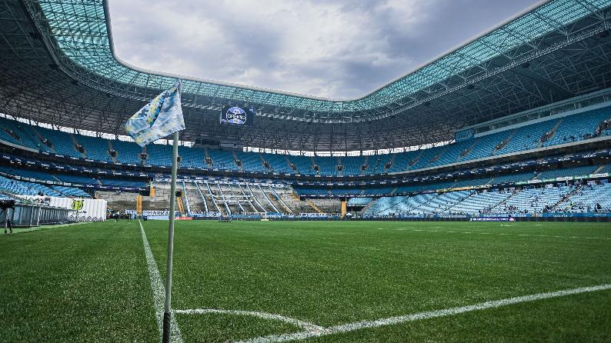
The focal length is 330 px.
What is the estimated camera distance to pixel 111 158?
193 ft

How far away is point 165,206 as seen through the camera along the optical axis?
55.3 m

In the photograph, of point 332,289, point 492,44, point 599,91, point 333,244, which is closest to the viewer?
point 332,289

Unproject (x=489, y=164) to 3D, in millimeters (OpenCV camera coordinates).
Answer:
(29808, -1192, 53991)

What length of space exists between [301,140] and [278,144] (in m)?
5.07

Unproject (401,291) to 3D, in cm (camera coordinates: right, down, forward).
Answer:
(120, 150, 416)

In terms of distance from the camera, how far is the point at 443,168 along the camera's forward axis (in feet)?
198

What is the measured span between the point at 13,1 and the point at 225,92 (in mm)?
27113

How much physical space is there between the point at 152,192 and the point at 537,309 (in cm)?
6139

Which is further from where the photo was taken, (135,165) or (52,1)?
(135,165)

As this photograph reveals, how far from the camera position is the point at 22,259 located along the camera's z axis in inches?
268

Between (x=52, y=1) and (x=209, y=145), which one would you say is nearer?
(x=52, y=1)

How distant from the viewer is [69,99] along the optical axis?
4800 cm

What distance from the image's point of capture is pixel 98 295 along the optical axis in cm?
401

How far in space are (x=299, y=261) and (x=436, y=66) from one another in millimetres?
39625

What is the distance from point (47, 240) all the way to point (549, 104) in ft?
192

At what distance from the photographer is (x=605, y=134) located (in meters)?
39.1

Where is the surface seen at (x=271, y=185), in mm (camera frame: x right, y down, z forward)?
(-7117, 2963, 69899)

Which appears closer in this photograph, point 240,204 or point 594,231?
point 594,231

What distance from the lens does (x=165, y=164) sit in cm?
6309

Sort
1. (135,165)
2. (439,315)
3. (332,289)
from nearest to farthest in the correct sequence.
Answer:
(439,315) → (332,289) → (135,165)

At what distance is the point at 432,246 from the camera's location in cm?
994

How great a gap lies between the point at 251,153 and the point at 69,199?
4518 centimetres
